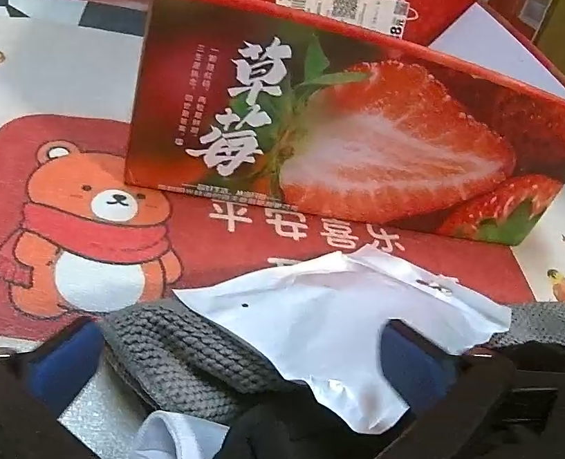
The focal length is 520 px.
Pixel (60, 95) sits 31.9 centimeters from the camera.
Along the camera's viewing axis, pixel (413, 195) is 30.5 centimeters out.
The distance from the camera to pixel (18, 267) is 21.7 centimeters.
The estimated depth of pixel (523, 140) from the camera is 28.2 centimeters.
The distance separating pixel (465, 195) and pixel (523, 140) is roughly 5.1 centimeters.
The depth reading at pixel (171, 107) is 24.6 centimeters.
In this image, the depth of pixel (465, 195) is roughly 31.0 centimeters.
